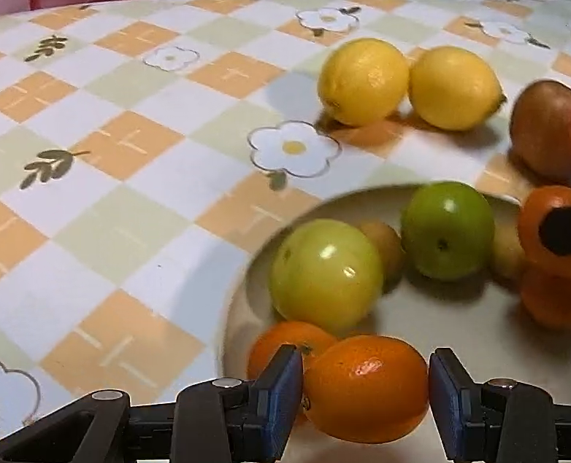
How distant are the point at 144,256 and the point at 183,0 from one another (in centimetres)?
33.9

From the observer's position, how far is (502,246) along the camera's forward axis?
0.252 m

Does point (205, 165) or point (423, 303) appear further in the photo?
point (205, 165)

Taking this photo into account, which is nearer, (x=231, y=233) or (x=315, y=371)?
(x=315, y=371)

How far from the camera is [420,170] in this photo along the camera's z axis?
1.083 feet

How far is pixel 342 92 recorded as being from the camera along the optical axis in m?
0.325

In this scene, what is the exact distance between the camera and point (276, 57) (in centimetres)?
42.4

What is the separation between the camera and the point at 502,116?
379 millimetres

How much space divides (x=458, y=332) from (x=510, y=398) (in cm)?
14.7

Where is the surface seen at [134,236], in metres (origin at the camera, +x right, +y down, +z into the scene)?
(-0.080, 0.003, 0.281)

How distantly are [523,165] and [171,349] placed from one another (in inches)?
9.94

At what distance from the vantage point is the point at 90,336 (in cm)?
23.7

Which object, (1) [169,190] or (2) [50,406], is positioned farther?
(1) [169,190]

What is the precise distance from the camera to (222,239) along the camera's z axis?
28.3 cm

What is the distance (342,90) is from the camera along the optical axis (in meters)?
0.325

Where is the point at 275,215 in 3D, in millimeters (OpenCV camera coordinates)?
(-5, -9, 296)

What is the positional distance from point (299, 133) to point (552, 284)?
18.9 cm

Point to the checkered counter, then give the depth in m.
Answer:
(82, 189), 0.305 m
